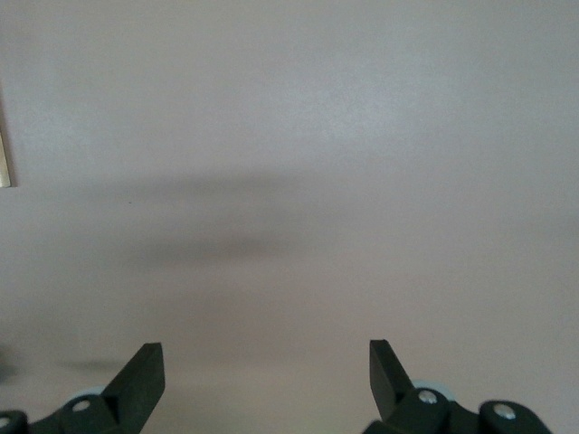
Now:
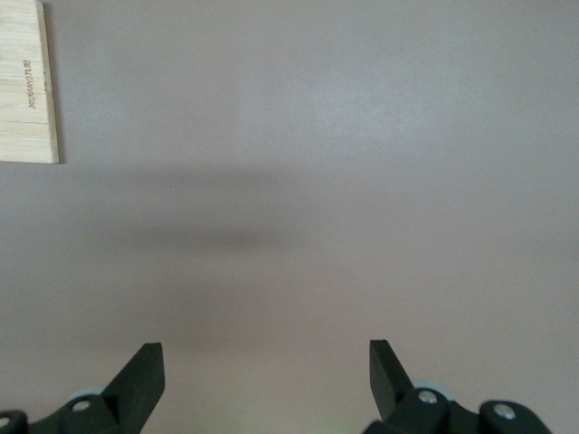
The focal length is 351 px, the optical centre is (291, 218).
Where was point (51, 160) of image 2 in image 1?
[1, 184]
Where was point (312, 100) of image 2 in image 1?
[269, 103]
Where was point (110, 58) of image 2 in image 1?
[55, 73]
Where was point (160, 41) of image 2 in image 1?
[105, 52]
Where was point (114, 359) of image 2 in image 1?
[87, 386]
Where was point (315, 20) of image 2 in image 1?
[264, 19]
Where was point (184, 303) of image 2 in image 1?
[155, 323]
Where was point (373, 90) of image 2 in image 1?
[331, 88]
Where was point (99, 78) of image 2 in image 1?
[44, 94]
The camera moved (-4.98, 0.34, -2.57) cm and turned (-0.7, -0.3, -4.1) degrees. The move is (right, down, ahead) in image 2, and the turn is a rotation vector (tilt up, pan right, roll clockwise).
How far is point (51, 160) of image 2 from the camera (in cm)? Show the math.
In image 1: (1, 184)
Lens distortion: small
Without the rotation = (1, 184) rotated by (0.7, 0.3, 4.1) degrees = (7, 159)
Disparity in x = 7 - 51 = -44 px
Pixels from centre = 7 - 291 = -284 px
Depth = (focal length * move right - pixels from centre * move ahead) / disparity = (351 * (-4.98) - (-284) * (-2.57)) / (-44) = (-1747.98 - 729.88) / (-44) = -2477.86 / (-44) = 56.3 cm
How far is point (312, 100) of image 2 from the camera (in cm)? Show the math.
In image 1: (269, 103)
Lens distortion: small
Without the rotation = (269, 103) rotated by (0.7, 0.3, 4.1) degrees = (279, 97)
Disparity in x = 279 - 312 = -33 px
Pixels from centre = 279 - 291 = -12 px
Depth = (focal length * move right - pixels from centre * move ahead) / disparity = (351 * (-4.98) - (-12) * (-2.57)) / (-33) = (-1747.98 - 30.84) / (-33) = -1778.82 / (-33) = 53.9 cm
